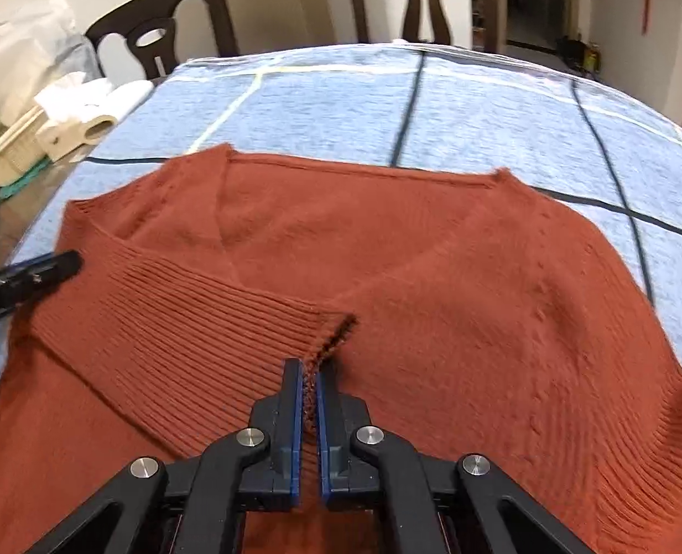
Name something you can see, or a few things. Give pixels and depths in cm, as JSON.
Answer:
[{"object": "blue checked cloth", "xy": [336, 95], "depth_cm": 26.3}, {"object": "rust-red knitted sweater", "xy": [446, 272], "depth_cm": 14.5}]

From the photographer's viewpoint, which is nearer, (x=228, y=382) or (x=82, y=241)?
(x=228, y=382)

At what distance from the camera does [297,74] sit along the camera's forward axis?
300 millimetres

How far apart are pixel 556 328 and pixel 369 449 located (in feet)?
0.33

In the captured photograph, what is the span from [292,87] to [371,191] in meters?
0.18

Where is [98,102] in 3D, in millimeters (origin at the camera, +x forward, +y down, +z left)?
(369, -272, 358)

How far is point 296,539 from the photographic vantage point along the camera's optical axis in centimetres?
9.1

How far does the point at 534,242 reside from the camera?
0.15 meters

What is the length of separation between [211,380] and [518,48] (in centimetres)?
337.5

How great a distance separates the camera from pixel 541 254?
14.1cm

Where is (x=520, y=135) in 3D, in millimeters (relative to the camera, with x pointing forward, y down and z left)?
(207, -101, -132)

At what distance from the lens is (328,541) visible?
0.09 meters

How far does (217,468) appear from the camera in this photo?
0.06 metres

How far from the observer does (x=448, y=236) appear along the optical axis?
15.8 centimetres

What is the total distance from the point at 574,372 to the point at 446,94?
0.23 metres

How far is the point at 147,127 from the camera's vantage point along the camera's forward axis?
0.29 m

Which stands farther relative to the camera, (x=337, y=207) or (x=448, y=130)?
(x=448, y=130)

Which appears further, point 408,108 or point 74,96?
point 74,96
